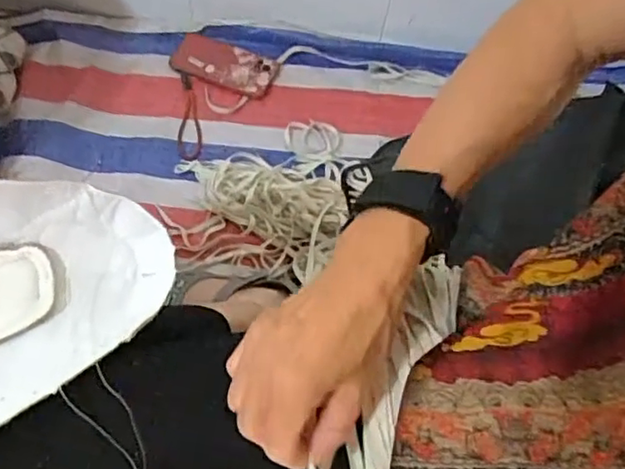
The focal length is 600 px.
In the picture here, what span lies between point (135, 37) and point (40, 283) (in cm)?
62.3

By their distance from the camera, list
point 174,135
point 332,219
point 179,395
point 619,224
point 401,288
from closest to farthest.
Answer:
1. point 619,224
2. point 401,288
3. point 179,395
4. point 332,219
5. point 174,135

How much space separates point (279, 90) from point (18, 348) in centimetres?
60.4

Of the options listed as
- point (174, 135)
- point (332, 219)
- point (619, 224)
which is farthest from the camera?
point (174, 135)

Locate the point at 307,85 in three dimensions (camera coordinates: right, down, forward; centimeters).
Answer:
(-1.3, -22.5, 90.2)

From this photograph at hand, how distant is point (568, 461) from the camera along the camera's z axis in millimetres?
283

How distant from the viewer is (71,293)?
1.295ft

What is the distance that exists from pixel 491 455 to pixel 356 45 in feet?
2.30

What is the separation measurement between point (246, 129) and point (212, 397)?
18.04 inches

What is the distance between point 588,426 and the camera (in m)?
0.28

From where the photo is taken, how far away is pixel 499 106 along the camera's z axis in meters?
0.35

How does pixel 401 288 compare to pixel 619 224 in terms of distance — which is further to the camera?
pixel 401 288

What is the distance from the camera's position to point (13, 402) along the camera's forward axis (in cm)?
34.5

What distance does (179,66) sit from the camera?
0.90m

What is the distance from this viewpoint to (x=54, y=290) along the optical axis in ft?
1.28

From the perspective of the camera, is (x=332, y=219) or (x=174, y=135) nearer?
(x=332, y=219)

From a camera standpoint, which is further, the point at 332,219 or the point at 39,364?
the point at 332,219

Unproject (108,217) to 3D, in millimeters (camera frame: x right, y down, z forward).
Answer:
(-143, -12, 404)

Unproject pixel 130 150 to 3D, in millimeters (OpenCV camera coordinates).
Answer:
(-262, -121, 829)

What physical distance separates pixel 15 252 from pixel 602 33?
0.37 meters

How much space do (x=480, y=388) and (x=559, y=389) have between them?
3.7cm

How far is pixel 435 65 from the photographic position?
900 millimetres

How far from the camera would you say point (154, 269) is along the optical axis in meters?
0.41
